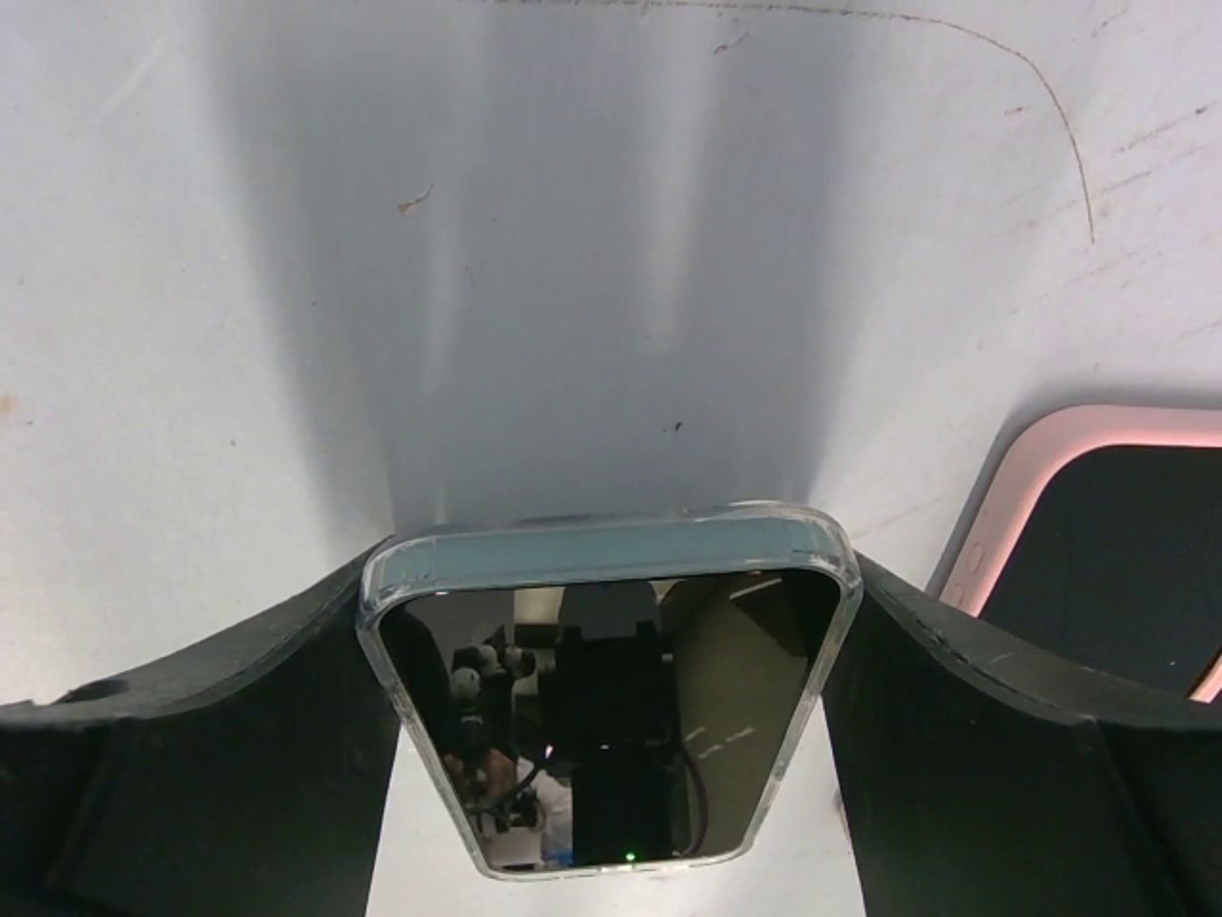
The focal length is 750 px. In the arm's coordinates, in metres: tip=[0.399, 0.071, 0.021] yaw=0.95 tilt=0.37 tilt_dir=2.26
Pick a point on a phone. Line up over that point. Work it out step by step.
Phone: pixel (604, 682)
Where the gripper would land: (613, 548)
Error right in the picture ≈ -0.003 m
Error up in the picture ≈ -0.012 m
Picture right, in the arm's axes = (cos(yaw), sin(yaw)) = (cos(0.95), sin(0.95)) = (0.582, 0.813)
Picture up, in the arm's axes = (-sin(yaw), cos(yaw)) = (-0.813, 0.582)
Move = error right × picture right + error up × picture up = -0.003 × (0.582, 0.813) + (-0.012) × (-0.813, 0.582) = (0.008, -0.009) m
New position = tip + move = (0.399, 0.071) + (0.008, -0.009) = (0.407, 0.062) m
Length of the move = √(0.008² + (-0.009)²) = 0.012 m
Already lined up (within 0.02 m)? 0.012 < 0.02, so yes
